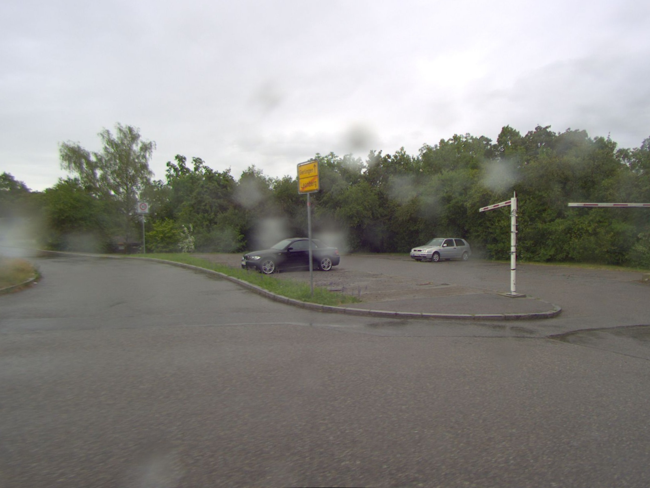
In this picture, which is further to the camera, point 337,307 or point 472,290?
point 472,290

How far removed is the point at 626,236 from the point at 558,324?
58.6ft

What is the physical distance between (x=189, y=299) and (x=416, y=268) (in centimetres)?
1063

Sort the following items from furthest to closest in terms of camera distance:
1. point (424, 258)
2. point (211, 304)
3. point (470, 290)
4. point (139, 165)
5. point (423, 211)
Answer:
point (139, 165) > point (423, 211) > point (424, 258) > point (470, 290) > point (211, 304)

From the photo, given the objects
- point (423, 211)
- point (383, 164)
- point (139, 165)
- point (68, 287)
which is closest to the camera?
point (68, 287)

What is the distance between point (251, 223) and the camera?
120 feet

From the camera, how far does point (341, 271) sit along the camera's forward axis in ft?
51.1

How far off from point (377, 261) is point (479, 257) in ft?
26.9

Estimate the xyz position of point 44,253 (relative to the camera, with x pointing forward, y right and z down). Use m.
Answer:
(34.14, -23.63, 0.77)

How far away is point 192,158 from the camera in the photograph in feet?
216

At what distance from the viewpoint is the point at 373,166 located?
3537cm

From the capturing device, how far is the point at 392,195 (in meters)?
34.3

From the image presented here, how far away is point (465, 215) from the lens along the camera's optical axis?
2711cm

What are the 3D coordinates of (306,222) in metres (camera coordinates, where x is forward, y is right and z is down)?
(34.90, -1.58, -1.80)

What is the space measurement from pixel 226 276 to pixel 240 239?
2190cm

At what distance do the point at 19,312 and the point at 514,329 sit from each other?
28.1 ft

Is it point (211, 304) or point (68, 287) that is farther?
point (68, 287)

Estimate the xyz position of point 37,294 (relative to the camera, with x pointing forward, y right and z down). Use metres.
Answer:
(8.80, -6.24, 1.05)

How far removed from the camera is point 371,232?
38.6 m

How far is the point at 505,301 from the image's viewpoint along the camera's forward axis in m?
8.61

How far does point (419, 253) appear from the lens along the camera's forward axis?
77.8 feet

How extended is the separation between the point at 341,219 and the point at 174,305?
25.2 meters
